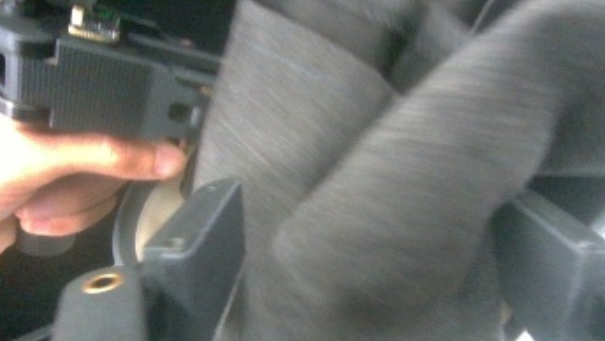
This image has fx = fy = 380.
Measured from the camera, the point at (342, 276) is 103 millimeters away.
From the viewpoint of this photo, the point at (579, 311) is 64 millimeters away.
The segment joining the point at (535, 113) and the point at (345, 243) has a length of 57 millimeters.
Along the camera's viewing axis, the point at (445, 141) is 92 millimeters out.
As for the point at (271, 64) and the point at (345, 243), the farther away is the point at (271, 64).
Of the point at (535, 113) and the point at (60, 123), the shallower in depth is the point at (535, 113).
